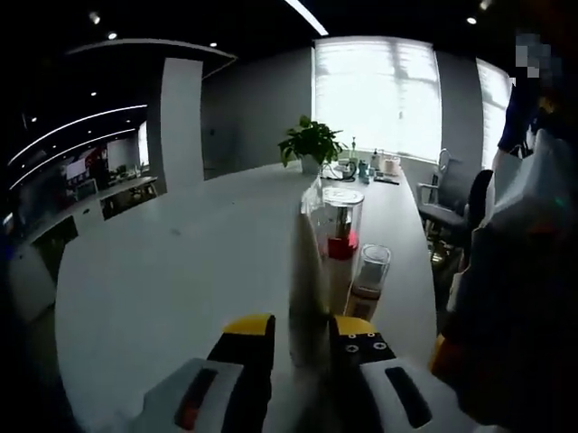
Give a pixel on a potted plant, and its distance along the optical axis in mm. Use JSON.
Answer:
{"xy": [312, 146], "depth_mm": 1031}

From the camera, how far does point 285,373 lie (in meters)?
0.157

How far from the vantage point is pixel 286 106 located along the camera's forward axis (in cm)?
223.8

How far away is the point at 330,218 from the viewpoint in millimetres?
145

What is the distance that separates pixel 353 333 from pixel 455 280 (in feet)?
0.301

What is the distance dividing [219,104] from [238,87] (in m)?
0.460

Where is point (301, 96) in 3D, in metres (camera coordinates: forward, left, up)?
(2.107, -0.039, 1.759)

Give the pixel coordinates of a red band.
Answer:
(340,247)

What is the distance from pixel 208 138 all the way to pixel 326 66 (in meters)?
2.329

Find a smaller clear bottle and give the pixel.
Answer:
(368, 276)

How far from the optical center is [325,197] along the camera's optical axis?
14.5cm

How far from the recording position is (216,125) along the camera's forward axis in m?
2.743

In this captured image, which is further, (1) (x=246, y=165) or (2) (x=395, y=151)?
(1) (x=246, y=165)

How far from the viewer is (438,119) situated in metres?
1.601

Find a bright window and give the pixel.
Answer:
[375, 94]

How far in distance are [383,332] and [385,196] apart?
66.3 cm

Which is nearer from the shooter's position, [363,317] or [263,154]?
[363,317]

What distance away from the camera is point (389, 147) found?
80.55 inches

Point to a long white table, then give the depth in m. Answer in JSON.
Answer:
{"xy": [181, 271], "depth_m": 0.302}

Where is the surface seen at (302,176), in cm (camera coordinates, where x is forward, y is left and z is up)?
(107.0, -2.7, 29.6)

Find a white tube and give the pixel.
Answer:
(312, 271)

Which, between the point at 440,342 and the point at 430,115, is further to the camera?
the point at 430,115

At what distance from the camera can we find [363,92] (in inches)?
73.24
